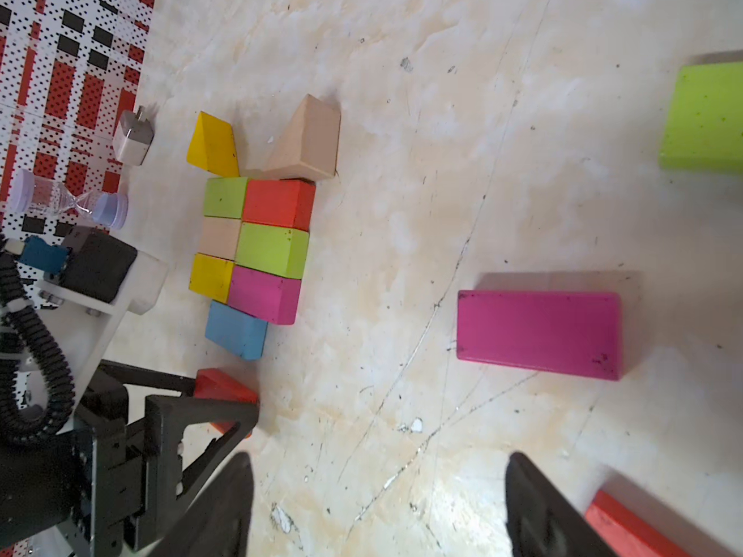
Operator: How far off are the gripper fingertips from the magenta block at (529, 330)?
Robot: The fingertips are 8.4 cm from the magenta block at (529, 330).
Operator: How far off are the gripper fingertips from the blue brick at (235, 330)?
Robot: The fingertips are 20.4 cm from the blue brick at (235, 330).
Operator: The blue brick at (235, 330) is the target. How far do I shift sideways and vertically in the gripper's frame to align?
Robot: The sideways and vertical offset from the gripper's axis to the blue brick at (235, 330) is 10.0 cm to the left and 7.5 cm down.
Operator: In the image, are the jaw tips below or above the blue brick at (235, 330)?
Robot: In the image, the jaw tips are below the blue brick at (235, 330).
